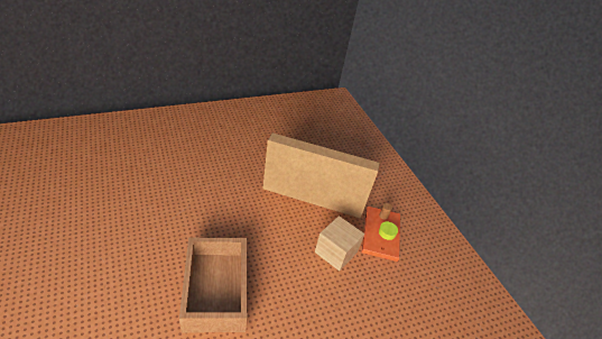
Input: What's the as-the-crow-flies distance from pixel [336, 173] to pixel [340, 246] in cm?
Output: 12.5 cm
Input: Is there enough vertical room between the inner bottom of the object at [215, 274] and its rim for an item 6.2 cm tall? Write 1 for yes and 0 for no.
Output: 0
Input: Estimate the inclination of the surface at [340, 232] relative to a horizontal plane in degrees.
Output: 0 deg
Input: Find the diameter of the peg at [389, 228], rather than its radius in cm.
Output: 2.9 cm
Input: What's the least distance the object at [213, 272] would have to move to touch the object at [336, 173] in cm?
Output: 14.6 cm
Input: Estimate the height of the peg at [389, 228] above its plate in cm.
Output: 1.1 cm
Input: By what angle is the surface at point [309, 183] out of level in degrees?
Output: 90 deg
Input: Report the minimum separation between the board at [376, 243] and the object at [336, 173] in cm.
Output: 0.7 cm
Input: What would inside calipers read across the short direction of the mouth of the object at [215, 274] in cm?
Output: 7.1 cm
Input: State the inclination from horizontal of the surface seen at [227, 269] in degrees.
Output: 0 deg
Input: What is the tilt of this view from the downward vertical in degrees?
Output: 48 deg
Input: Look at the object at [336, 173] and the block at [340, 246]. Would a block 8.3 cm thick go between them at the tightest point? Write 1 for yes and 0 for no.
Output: 0
